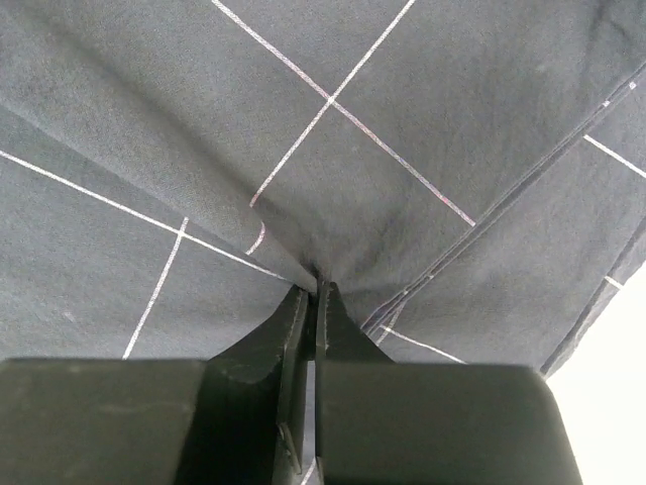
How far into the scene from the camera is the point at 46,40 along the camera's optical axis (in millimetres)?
114

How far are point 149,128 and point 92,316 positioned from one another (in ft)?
0.230

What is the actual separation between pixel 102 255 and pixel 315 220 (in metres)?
0.074

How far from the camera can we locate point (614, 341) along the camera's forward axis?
171mm

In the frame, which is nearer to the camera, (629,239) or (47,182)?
(47,182)

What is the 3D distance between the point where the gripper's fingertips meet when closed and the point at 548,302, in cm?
9.0

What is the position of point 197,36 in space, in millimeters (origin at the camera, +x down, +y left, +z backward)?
(-61, 41, -118)

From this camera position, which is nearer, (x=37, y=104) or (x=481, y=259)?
(x=37, y=104)

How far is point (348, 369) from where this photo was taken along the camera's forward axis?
0.110 ft

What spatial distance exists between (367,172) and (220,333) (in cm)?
8.0

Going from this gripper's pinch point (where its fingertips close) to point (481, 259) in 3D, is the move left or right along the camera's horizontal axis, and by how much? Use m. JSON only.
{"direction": "right", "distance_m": 0.060}

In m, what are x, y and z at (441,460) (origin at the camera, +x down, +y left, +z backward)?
(0.016, -0.008, -0.029)

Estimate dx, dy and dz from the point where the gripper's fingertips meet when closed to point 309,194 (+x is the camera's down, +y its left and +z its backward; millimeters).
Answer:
(-34, 2, 14)

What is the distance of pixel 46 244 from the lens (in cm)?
13.1

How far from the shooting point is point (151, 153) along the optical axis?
123 mm

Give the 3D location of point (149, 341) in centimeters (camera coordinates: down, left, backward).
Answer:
(3.7, 6.7, -14.5)

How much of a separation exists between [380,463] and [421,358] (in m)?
0.132

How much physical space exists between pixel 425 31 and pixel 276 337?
4.04 inches

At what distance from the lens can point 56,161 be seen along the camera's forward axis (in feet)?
0.413

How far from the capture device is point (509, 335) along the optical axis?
0.509 feet

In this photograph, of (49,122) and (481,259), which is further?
(481,259)

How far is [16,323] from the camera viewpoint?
0.137 metres

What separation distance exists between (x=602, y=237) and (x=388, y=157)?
8.7cm

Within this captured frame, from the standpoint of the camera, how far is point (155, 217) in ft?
0.440

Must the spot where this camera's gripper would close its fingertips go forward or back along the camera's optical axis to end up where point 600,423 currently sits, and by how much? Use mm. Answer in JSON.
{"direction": "forward", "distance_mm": 38}
